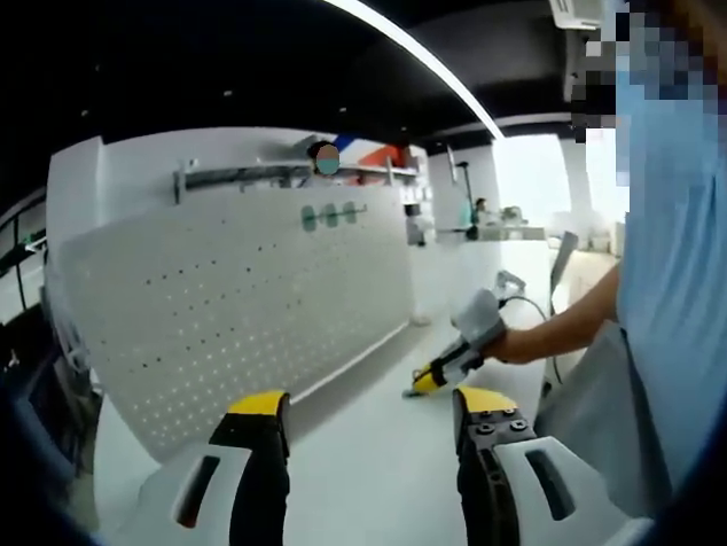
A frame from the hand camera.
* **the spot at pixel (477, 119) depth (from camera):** 3.707 metres
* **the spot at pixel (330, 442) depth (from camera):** 0.297 metres
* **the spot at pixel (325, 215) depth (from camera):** 0.438 metres
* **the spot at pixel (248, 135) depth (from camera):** 2.455 metres
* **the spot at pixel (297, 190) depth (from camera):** 0.391 metres
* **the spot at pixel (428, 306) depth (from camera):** 0.752 metres
